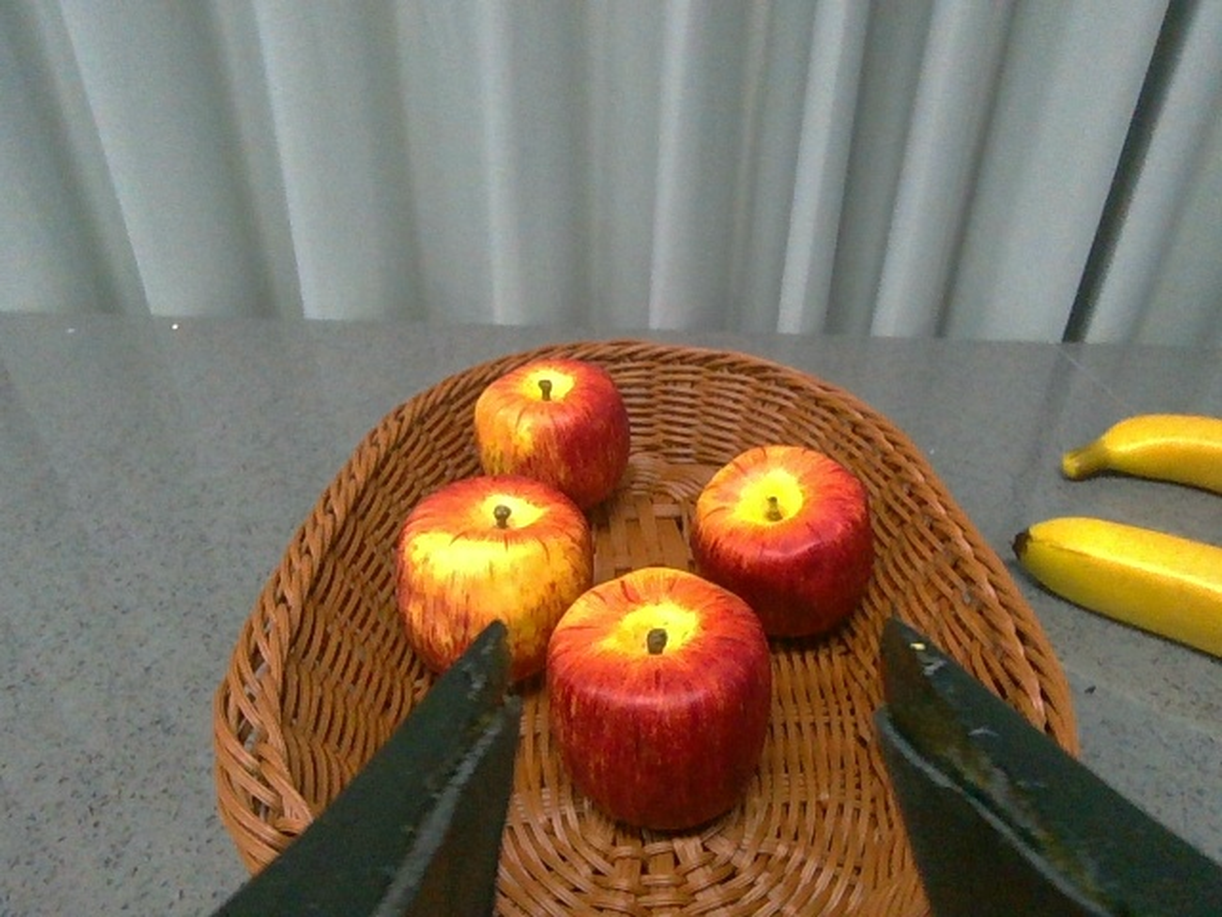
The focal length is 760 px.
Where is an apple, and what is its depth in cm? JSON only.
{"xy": [659, 663], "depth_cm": 20.3}
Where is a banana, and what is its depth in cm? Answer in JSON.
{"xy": [1156, 581], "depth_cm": 31.0}
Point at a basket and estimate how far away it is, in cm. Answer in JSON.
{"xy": [325, 677], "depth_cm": 23.4}
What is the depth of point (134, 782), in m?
0.253
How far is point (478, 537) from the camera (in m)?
0.249
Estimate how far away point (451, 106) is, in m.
0.587
